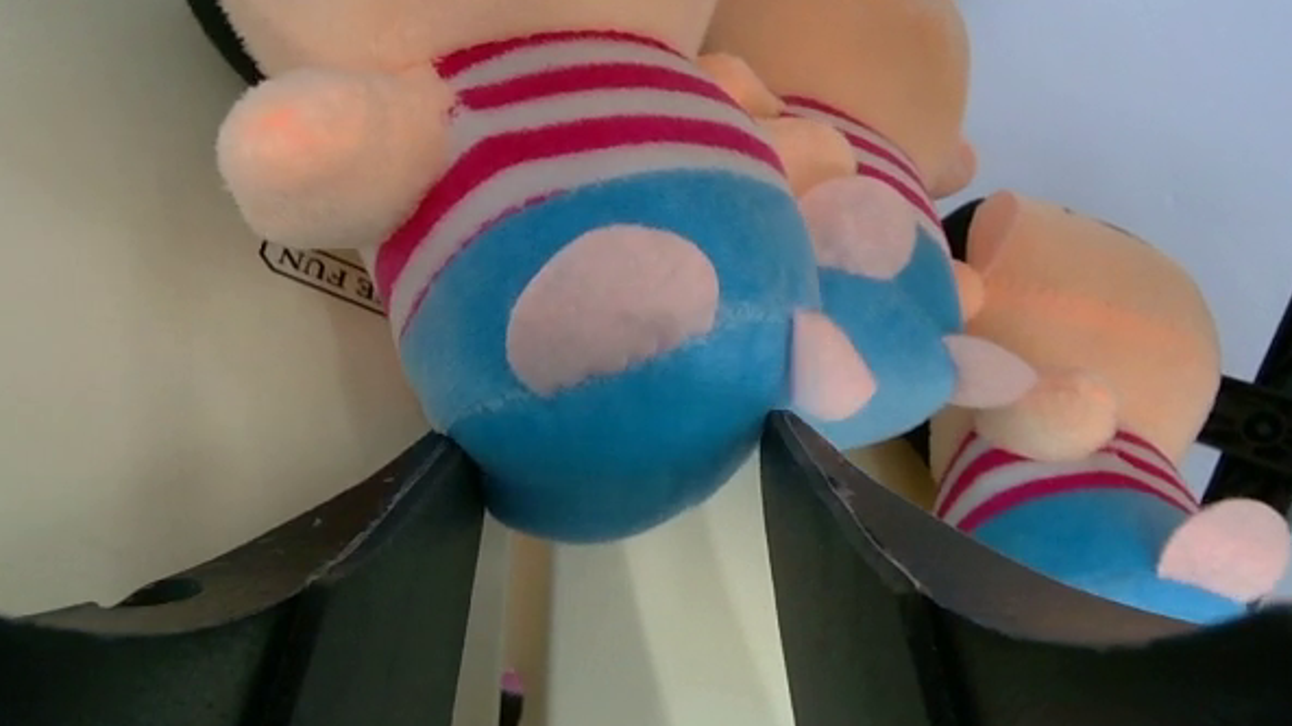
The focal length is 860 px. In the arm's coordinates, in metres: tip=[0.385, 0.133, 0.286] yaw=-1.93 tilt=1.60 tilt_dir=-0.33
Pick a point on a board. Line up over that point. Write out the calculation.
Board: at (101, 323)
Going straight down, the gripper lands at: (623, 424)
Offset right in the image ~ -0.078 m
Offset up in the image ~ 0.004 m
Image right, in the arm's axes = (cos(yaw), sin(yaw)) = (cos(-1.93), sin(-1.93)) = (-0.352, -0.936)
Image up, in the arm's axes = (-sin(yaw), cos(yaw)) = (0.936, -0.352)
Move = offset right * image right + offset up * image up = -0.078 * (-0.352, -0.936) + 0.004 * (0.936, -0.352) = (0.031, 0.072) m
Target = tip + move = (0.385, 0.133) + (0.031, 0.072) = (0.416, 0.205) m
Distance to move = sqrt(0.031**2 + 0.072**2) = 0.078 m
Lined up already (within 0.02 m)? 0.078 >= 0.02, so no
